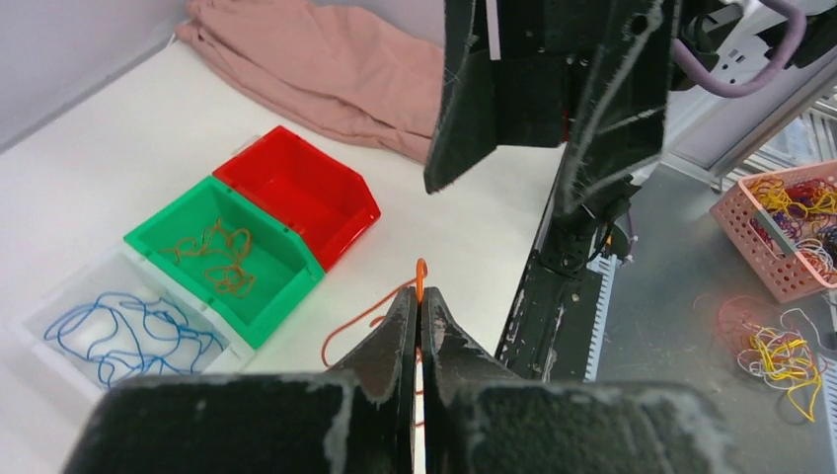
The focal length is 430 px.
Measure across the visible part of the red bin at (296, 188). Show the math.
Actual span ~ 18.2 cm
Opposite edges: (251, 144), (358, 236)
Span in pixels = sqrt((358 - 251)**2 + (236 - 144)**2) = 141 px
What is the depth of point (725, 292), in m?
0.682
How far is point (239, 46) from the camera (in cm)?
71.3
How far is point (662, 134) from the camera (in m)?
0.204
